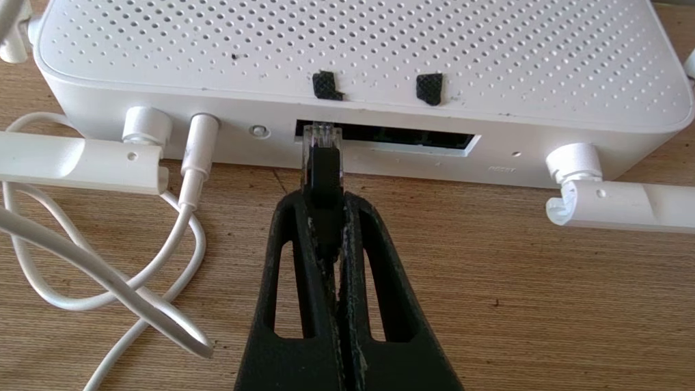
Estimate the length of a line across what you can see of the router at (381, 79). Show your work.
True size: about 19.5 cm
Edge pixels: (46, 79), (687, 79)
Size in pixels = 687 - 46 = 641 px
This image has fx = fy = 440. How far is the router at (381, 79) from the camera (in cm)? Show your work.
Distance = focal length * true size / size in pixels = 440 * 19.5 / 641 = 13.4 cm
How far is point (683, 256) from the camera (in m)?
0.150
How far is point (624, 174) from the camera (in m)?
0.164
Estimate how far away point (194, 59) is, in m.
0.127
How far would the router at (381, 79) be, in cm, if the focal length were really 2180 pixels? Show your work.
Distance = focal length * true size / size in pixels = 2180 * 19.5 / 641 = 66.3 cm
